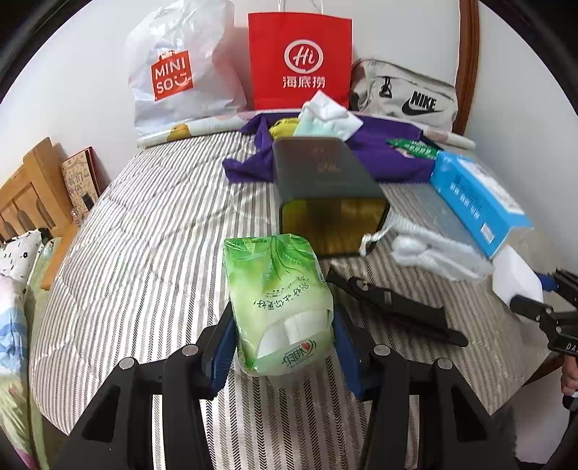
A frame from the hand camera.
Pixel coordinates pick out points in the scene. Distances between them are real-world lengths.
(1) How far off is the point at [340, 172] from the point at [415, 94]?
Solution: 490 mm
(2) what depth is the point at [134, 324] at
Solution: 141 mm
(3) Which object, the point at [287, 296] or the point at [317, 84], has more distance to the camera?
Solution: the point at [317, 84]
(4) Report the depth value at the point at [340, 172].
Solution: 158 mm
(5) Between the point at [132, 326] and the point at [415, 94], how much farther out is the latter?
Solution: 239 mm
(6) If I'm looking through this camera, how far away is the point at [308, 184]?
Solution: 147 mm
